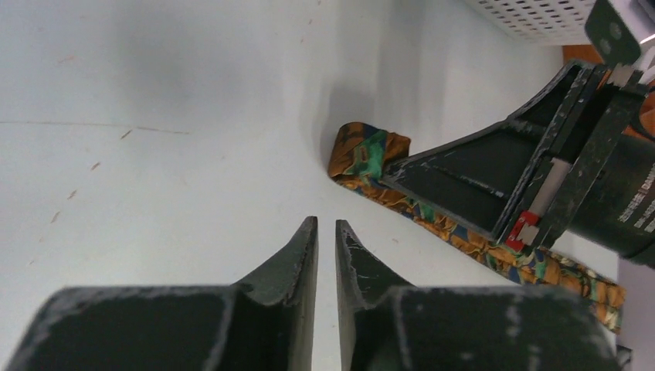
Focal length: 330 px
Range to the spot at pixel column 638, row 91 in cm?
Close to 14.2 centimetres.
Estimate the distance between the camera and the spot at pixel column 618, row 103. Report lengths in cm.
Close to 14.6 centimetres.
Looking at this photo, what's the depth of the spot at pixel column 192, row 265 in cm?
Close to 17.6 centimetres.
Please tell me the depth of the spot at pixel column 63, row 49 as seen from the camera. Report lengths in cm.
It's roughly 14.3 centimetres from the lens.
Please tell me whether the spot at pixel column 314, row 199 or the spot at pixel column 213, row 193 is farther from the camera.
the spot at pixel column 314, row 199
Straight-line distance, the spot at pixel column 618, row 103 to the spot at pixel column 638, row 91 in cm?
About 0.7 centimetres.
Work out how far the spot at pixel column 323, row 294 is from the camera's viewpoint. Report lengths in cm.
It's 22.4 centimetres away.
